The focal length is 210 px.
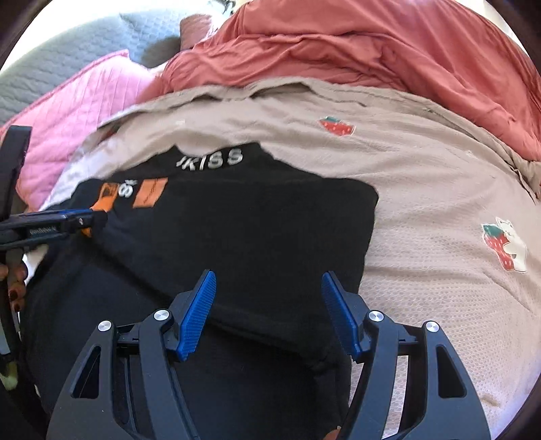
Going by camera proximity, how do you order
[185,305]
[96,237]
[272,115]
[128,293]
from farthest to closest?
1. [272,115]
2. [96,237]
3. [128,293]
4. [185,305]

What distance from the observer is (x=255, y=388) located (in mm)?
98

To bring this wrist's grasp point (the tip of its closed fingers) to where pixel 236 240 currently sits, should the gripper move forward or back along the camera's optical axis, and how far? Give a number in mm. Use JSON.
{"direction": "forward", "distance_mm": 42}

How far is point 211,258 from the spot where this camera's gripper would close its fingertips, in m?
0.059

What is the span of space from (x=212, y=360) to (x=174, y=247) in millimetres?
104

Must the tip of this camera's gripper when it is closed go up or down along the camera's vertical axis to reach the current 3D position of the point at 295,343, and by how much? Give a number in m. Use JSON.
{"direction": "down", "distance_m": 0.039}

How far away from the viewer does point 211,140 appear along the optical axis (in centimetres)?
28.2

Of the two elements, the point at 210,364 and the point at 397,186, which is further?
the point at 397,186

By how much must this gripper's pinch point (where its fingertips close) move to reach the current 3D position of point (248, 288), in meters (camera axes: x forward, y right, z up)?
(0.015, -0.016, -0.011)

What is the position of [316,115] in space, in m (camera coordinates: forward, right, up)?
(0.307, 0.081, 0.179)

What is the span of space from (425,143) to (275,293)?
31.5cm

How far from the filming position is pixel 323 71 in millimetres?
382

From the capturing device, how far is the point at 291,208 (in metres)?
0.184

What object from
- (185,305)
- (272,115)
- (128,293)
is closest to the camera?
(185,305)

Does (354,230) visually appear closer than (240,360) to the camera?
No

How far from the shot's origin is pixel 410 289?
0.130 meters

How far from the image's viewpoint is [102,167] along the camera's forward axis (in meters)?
0.312

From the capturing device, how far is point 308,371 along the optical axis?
10.2 centimetres

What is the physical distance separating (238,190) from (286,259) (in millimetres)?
91

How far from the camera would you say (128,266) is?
163mm

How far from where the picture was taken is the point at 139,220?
0.199 metres

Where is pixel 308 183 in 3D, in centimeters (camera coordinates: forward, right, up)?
(19.1, 3.8, 3.7)

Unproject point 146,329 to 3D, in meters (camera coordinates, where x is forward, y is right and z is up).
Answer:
(0.062, -0.047, -0.041)

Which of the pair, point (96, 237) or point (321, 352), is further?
point (96, 237)

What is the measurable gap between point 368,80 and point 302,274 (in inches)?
19.05

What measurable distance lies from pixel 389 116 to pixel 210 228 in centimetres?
34.7

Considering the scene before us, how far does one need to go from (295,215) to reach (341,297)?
0.100 meters
